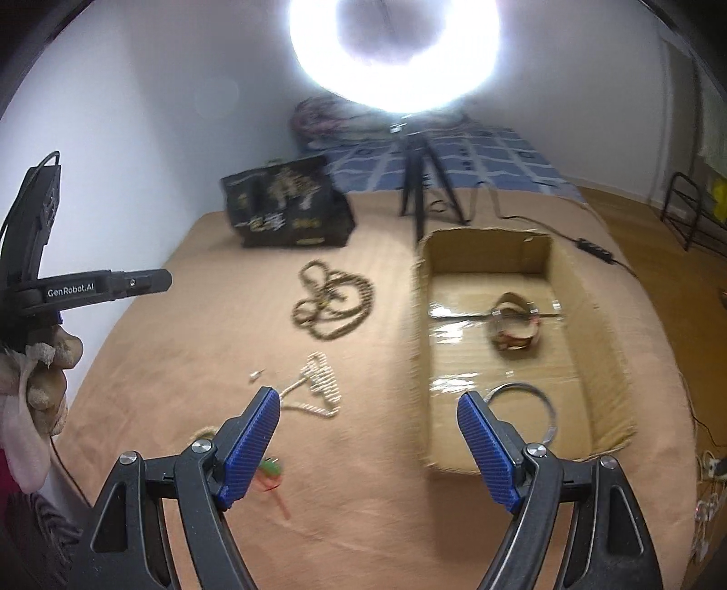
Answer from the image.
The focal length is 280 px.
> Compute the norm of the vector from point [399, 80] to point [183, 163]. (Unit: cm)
Approximately 61.4 centimeters
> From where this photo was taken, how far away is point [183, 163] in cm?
Approximately 54.6 centimeters
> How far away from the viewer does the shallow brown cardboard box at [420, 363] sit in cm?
Approximately 20.1 centimeters
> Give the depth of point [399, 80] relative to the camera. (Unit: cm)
Approximately 25.4 centimeters
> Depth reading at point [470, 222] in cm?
Approximately 42.9 centimeters
